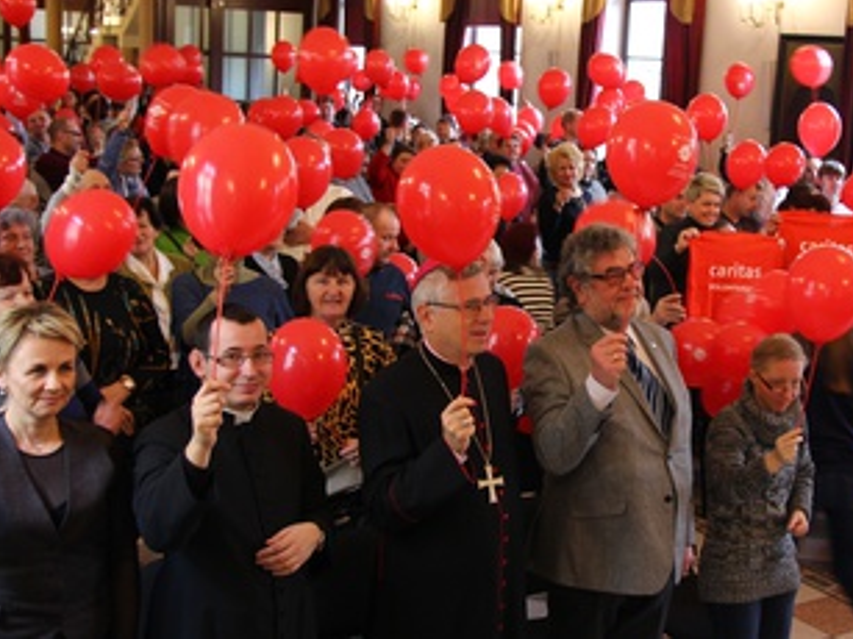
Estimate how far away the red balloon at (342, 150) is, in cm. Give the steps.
Endpoints: (344, 128), (344, 179)
Physical size ≈ 31.3 cm
Size in pixels = 179 − 128 = 51 px
Focal length ≈ 1240 px
Depth = focal length × physical size / size in pixels = 1240 × 31.3 / 51 = 761.0 cm
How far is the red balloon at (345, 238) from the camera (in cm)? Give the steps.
Endpoints: (316, 224), (376, 259)
Physical size ≈ 25.4 cm
Size in pixels = √((376 − 316)² + (259 − 224)²) = 69 px
Depth = focal length × physical size / size in pixels = 1240 × 25.4 / 69 = 456.5 cm
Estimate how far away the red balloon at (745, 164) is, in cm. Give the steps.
Endpoints: (745, 139), (745, 188)
Physical size ≈ 26.6 cm
Size in pixels = 188 − 139 = 49 px
Depth = focal length × physical size / size in pixels = 1240 × 26.6 / 49 = 673.1 cm
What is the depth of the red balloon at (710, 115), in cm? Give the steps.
Endpoints: (707, 92), (707, 143)
Physical size ≈ 33.8 cm
Size in pixels = 143 − 92 = 51 px
Depth = focal length × physical size / size in pixels = 1240 × 33.8 / 51 = 821.8 cm
